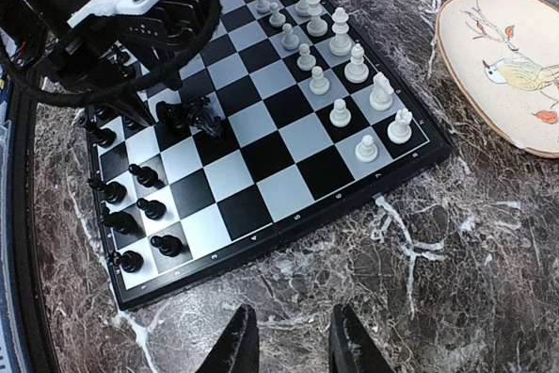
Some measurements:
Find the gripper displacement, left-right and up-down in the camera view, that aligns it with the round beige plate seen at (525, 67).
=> right by 21.8 cm, up by 5.8 cm
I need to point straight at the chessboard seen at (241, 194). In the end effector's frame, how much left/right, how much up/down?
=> left by 3.8 cm, down by 3.8 cm
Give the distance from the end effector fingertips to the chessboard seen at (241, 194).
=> approximately 14.4 cm
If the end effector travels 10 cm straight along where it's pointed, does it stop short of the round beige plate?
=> yep
